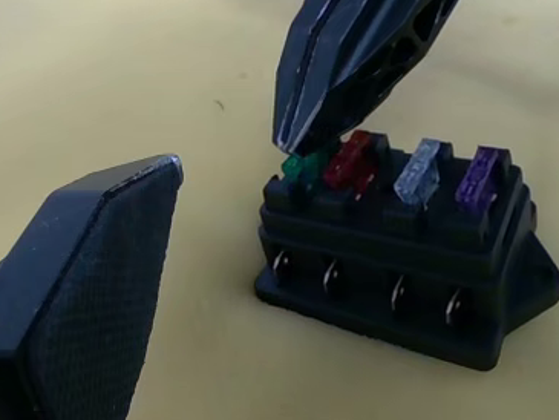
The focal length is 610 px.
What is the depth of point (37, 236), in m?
0.069
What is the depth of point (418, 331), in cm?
14.2
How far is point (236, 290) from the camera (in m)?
0.155
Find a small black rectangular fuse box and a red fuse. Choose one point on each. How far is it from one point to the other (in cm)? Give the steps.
Small black rectangular fuse box: at (440, 275), depth ~ 13.8 cm
Red fuse: at (351, 170), depth ~ 14.6 cm
Difference in the image plane ~ 3.1 cm
Depth difference = 14.6 - 13.8 = 0.8 cm
Total distance = sqrt(difference in the image plane**2 + depth difference**2) = sqrt(3.1**2 + 0.8**2) = 3.2 cm
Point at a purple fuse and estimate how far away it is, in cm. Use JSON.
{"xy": [477, 190], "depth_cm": 13.8}
